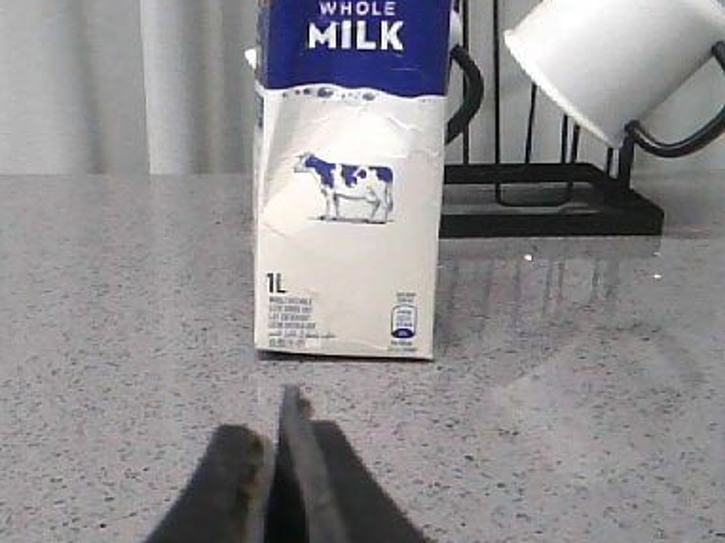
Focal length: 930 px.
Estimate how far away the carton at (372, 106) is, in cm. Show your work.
Physical span ≈ 7.1 cm
Endpoints: (257, 103), (444, 109)
Span in pixels = √((444 - 257)² + (109 - 103)²) = 187 px
Distance from the camera = focal length × physical span / span in pixels = 930 × 7.1 / 187 = 35.3 cm
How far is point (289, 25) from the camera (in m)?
0.348
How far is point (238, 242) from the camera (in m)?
0.556
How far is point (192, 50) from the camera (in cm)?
69.3
